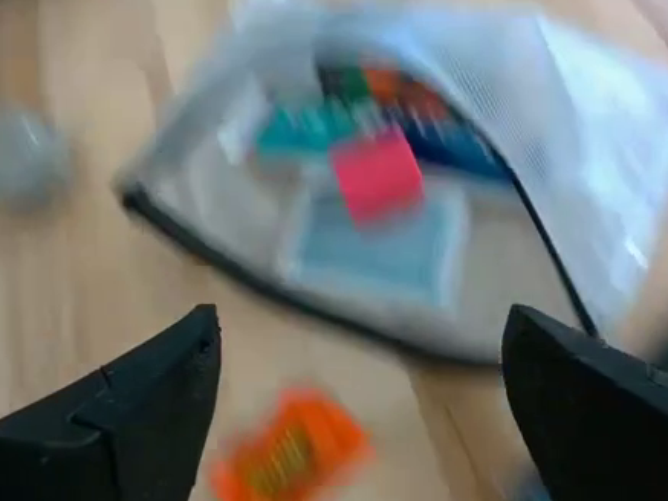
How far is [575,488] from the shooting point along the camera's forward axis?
79mm

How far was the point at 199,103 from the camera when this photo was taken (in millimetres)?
302

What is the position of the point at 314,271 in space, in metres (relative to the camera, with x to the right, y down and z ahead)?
(-0.011, 0.012, 0.280)

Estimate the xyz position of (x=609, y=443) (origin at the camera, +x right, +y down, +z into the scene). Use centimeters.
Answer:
(3.9, 2.7, 7.0)

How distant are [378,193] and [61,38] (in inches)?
10.94

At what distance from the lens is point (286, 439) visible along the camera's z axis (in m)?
0.26

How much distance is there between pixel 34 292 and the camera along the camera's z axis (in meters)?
0.30

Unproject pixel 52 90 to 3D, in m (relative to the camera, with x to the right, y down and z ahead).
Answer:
(-0.202, -0.115, 0.349)

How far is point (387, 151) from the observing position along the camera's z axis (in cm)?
27.0

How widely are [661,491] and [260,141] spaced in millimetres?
273

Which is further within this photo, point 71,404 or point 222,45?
point 222,45

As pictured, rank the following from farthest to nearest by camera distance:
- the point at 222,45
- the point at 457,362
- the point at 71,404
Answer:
the point at 222,45
the point at 457,362
the point at 71,404

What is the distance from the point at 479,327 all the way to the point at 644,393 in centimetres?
19.4

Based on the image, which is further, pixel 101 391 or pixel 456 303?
pixel 456 303

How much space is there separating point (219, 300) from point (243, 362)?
0.04 m

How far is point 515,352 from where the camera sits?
0.314 feet

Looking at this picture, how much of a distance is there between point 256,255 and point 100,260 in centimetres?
10.0

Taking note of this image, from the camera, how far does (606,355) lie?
8.0 centimetres

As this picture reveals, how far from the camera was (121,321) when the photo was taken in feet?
0.95

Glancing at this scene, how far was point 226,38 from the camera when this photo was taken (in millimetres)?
337

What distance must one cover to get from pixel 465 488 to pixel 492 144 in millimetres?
183

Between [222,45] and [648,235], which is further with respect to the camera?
[222,45]

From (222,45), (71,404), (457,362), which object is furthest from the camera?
(222,45)
